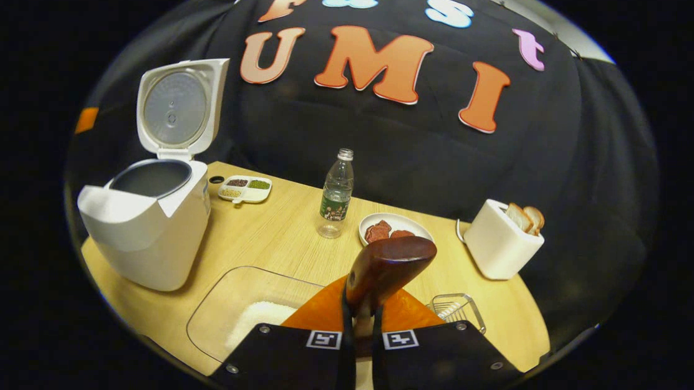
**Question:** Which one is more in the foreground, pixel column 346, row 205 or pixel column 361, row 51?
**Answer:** Pixel column 346, row 205.

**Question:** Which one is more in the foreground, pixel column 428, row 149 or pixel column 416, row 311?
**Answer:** Pixel column 416, row 311.

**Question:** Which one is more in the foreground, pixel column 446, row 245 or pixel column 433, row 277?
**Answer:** Pixel column 433, row 277.

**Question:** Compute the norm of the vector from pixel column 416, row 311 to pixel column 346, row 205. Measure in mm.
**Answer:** 341 millimeters.

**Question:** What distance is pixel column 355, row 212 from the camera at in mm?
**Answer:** 590 millimeters.

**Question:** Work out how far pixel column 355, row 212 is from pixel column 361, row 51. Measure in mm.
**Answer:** 606 millimeters.

